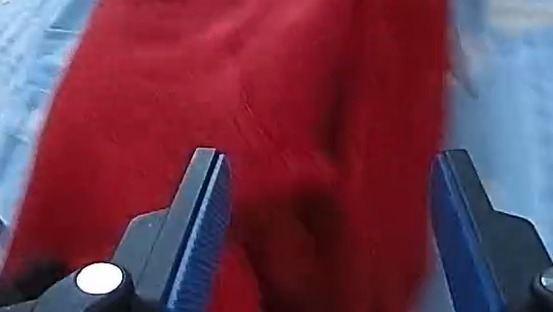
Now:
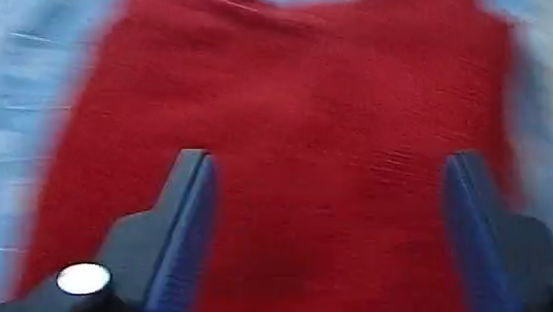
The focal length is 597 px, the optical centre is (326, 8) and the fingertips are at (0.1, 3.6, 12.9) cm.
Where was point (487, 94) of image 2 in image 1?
[431, 5]
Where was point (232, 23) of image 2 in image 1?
out of view
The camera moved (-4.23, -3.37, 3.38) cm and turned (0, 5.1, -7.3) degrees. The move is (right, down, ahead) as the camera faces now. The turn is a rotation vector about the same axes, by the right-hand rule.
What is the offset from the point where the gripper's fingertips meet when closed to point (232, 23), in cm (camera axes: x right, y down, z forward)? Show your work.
In image 1: out of view, so can't triangulate
Depth by eye ~ 27.3 cm
Right of the camera = (x - centre x) * depth / focal length = (232 - 326) * 27.3 / 597 = -4.3 cm
Down from the camera = (y - centre y) * depth / focal length = (23 - 8) * 27.3 / 597 = 0.7 cm
Offset = (right, down, depth) - fingertips = (-4.3, 0.7, 27.3) - (0.1, 3.6, 12.9) = (-4.4, -2.9, 14.4) cm
If I closed now, would that point be between the fingertips? no
